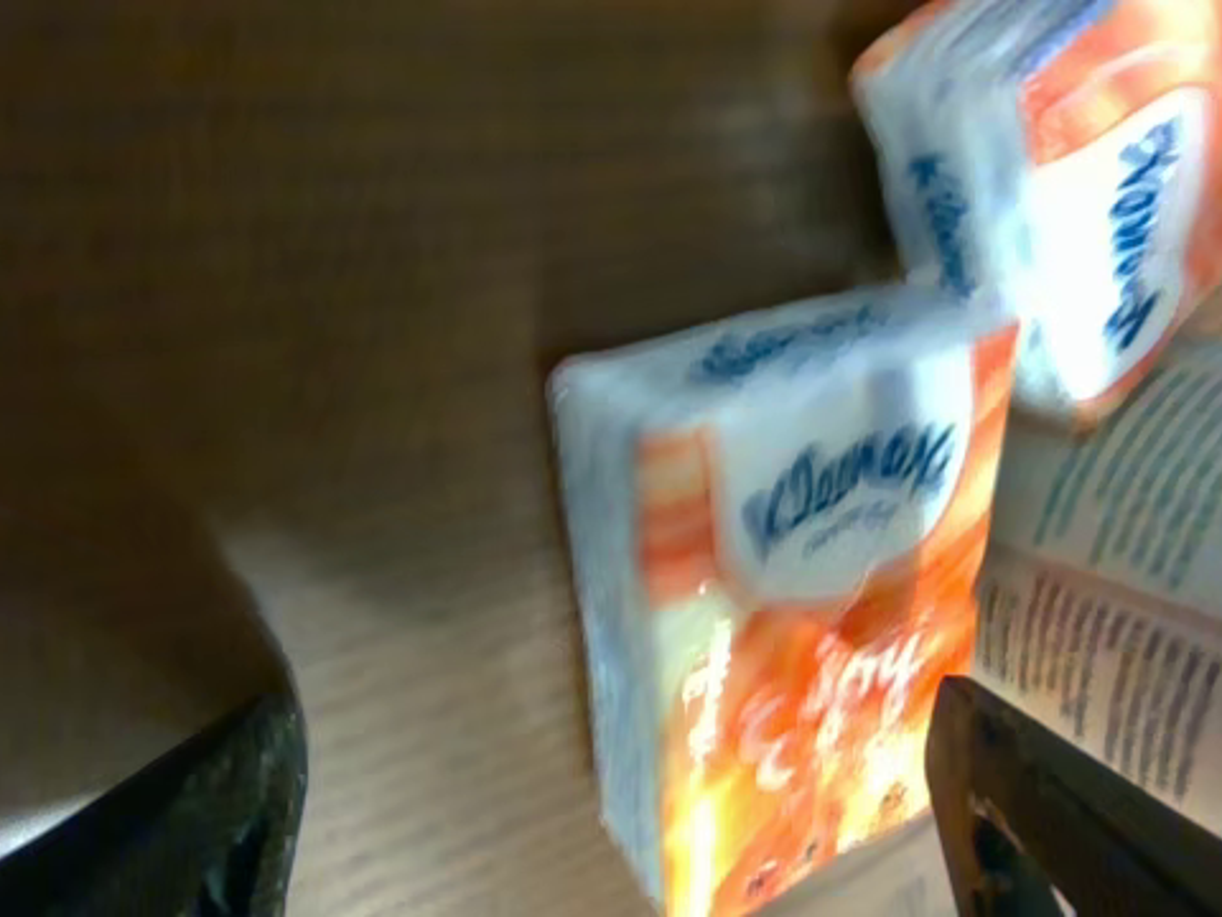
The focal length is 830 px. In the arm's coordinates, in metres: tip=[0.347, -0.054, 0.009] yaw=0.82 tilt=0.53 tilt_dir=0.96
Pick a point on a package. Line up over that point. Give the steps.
Package: pixel (780, 436)
Spot straight below the gripper: (527, 669)
Gap right in the picture: about 0.016 m
Gap up in the picture: about 0.039 m
Picture right, in the arm's axes = (cos(yaw), sin(yaw)) = (cos(0.82), sin(0.82)) = (0.682, 0.731)
Picture up, in the arm's axes = (-sin(yaw), cos(yaw)) = (-0.731, 0.682)
Move = gap right * picture right + gap up * picture up = 0.016 * (0.682, 0.731) + 0.039 * (-0.731, 0.682) = (-0.018, 0.038) m
Target = tip + move = (0.347, -0.054) + (-0.018, 0.038) = (0.329, -0.016) m
Distance to move = sqrt((-0.018)^2 + 0.038^2) = 0.042 m
Already lined up (within 0.02 m)? 0.042 >= 0.02, so no
